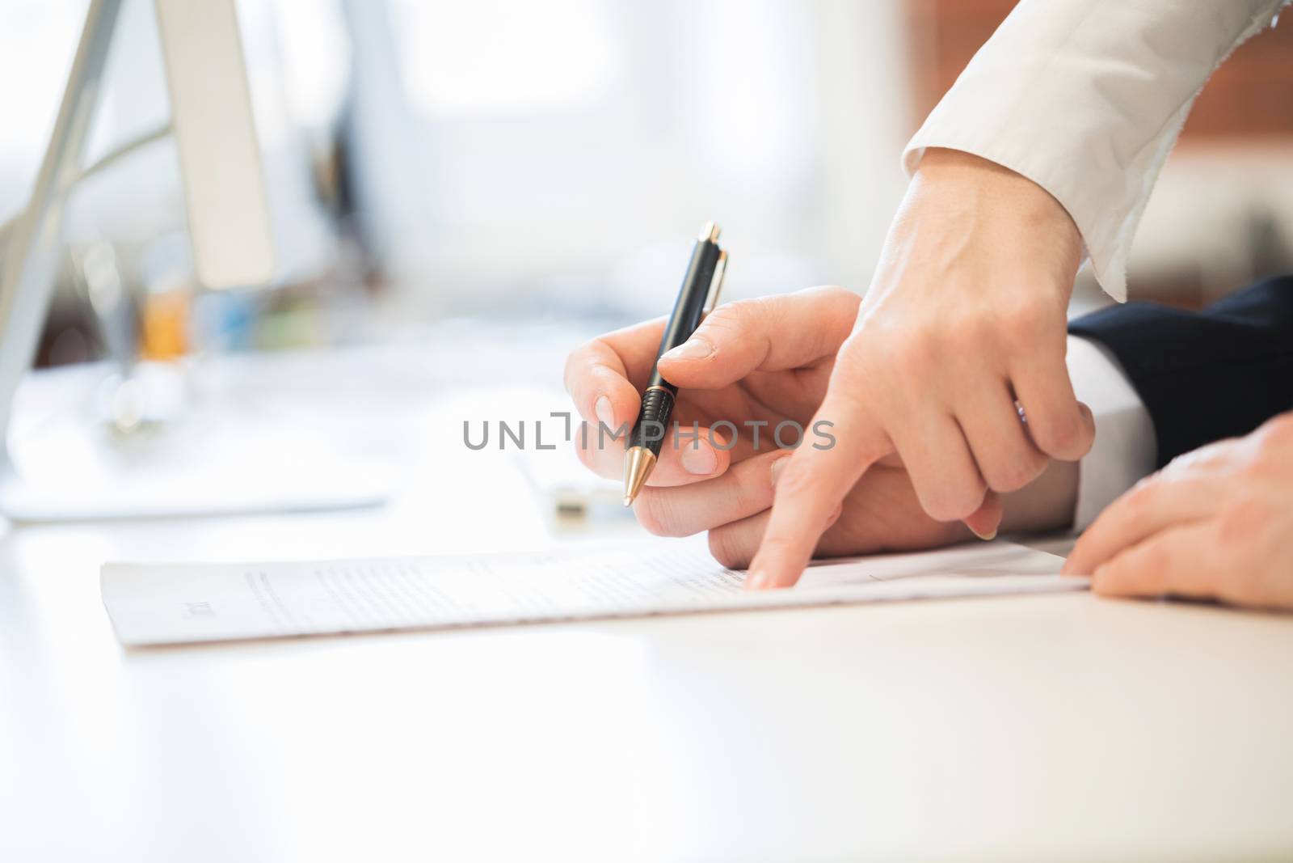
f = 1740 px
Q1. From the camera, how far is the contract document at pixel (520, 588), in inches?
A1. 22.7 inches

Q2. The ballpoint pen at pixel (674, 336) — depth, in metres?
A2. 0.636 metres

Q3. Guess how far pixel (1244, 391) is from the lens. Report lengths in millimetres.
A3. 674 millimetres

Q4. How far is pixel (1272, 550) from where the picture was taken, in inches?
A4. 19.7 inches

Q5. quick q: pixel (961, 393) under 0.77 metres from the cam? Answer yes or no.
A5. yes

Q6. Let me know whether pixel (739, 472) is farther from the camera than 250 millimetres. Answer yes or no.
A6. yes

